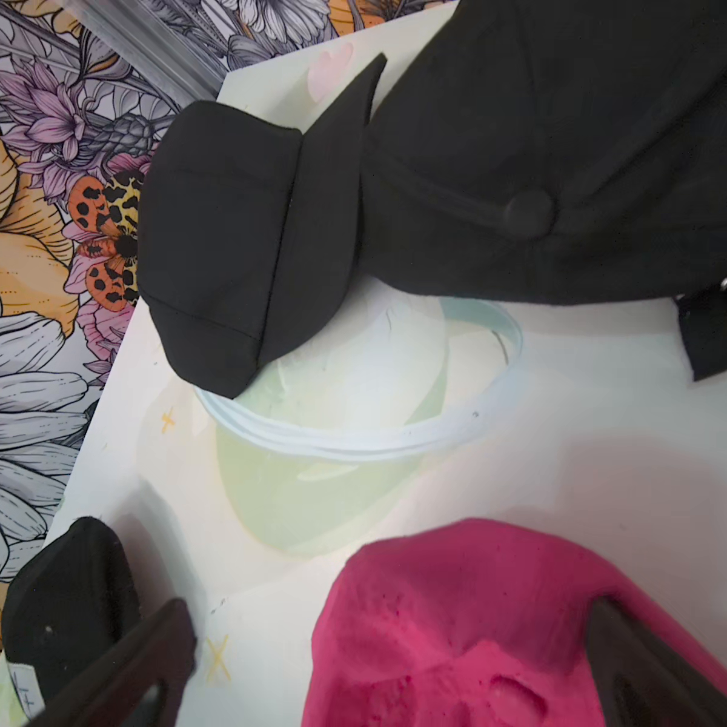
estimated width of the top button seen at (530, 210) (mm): 16
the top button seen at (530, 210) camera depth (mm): 136
